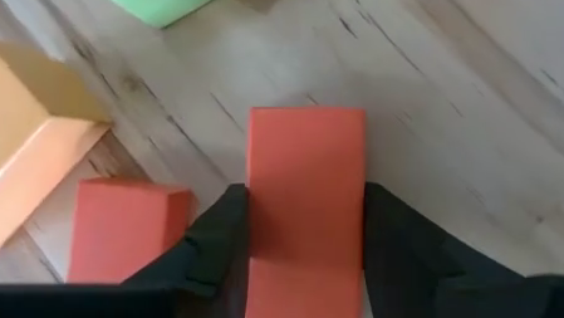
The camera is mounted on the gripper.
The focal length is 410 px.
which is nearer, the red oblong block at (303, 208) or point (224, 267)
point (224, 267)
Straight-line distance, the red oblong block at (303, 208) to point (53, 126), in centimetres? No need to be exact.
6 centimetres
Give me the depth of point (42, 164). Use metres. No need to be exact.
0.11 metres
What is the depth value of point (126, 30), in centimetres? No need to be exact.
12 centimetres
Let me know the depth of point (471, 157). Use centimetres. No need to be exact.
10 centimetres
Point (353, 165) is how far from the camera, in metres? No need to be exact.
0.10 metres
